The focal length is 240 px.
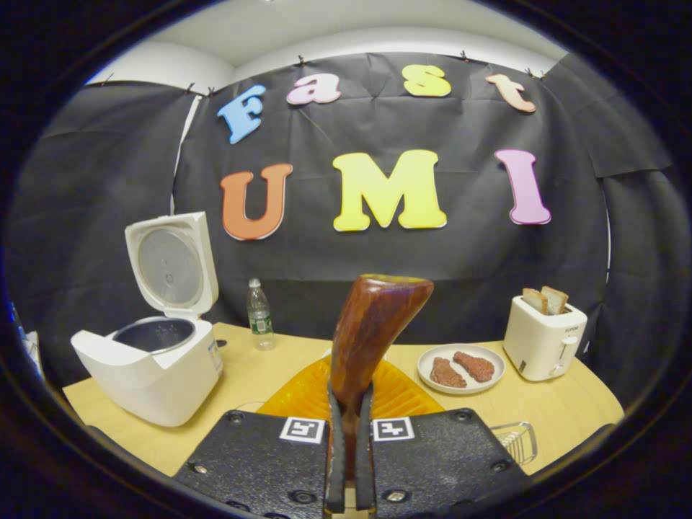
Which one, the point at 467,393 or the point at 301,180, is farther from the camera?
the point at 301,180

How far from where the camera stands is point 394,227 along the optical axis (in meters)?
0.705

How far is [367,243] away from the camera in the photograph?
72.8cm

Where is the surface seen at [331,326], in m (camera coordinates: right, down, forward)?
(-0.049, 0.260, 0.766)

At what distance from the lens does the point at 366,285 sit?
0.269ft

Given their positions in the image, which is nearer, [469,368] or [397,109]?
[469,368]

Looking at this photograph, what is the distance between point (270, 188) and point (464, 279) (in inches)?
29.52

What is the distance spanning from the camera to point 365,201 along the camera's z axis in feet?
2.397

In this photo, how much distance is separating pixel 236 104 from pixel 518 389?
1.475 meters

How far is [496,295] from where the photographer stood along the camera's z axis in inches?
24.31

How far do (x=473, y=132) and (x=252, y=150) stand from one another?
32.88 inches

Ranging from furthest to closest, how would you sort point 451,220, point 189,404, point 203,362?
point 451,220
point 203,362
point 189,404

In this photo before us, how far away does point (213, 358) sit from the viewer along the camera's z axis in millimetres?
368

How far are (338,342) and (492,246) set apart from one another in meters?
0.702

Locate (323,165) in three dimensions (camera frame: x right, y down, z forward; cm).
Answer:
(-8.1, -37.9, 75.9)

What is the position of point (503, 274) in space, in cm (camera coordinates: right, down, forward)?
(49.7, 5.0, 60.8)

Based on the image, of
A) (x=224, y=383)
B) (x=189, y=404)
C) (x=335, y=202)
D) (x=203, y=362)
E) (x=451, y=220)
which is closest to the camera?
(x=189, y=404)

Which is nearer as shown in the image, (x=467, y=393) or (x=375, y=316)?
(x=375, y=316)

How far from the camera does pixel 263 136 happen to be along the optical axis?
2.516 feet

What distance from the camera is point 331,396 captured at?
89mm

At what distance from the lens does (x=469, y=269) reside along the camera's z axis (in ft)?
2.097

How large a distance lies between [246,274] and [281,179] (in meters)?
0.418

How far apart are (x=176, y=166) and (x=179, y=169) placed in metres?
0.035
